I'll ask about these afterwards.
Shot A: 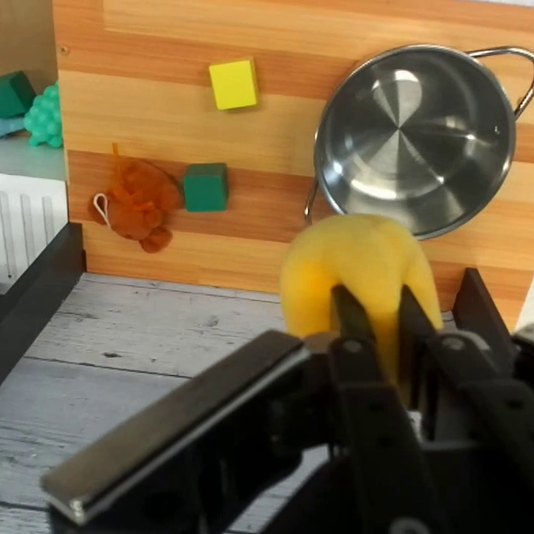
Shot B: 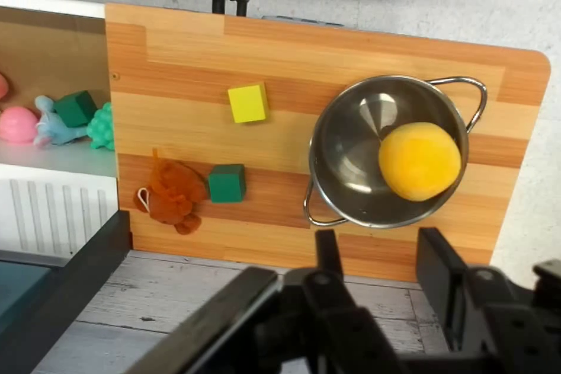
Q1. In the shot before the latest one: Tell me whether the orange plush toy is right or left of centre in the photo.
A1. left

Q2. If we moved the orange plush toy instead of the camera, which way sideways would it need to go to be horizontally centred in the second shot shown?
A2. right

